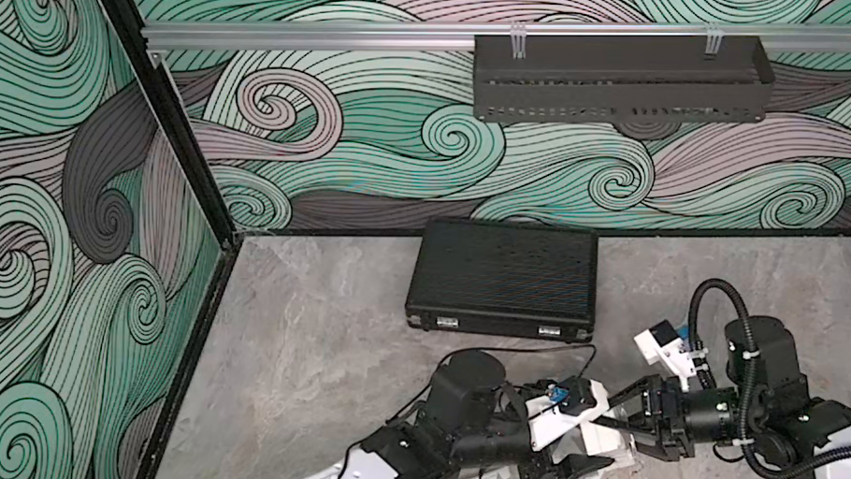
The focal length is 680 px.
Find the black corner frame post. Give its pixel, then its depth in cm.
(220, 226), 123.7 cm
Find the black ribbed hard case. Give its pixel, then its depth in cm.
(512, 277), 116.7 cm
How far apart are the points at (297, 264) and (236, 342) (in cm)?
18.0
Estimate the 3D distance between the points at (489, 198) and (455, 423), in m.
0.65
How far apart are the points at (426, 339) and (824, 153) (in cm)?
74.8
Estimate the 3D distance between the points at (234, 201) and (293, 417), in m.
0.45
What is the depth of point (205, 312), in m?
1.19
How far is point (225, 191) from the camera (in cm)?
120.7
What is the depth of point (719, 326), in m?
1.11
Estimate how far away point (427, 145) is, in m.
1.15
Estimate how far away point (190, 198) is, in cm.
115.9
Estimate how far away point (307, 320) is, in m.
1.11
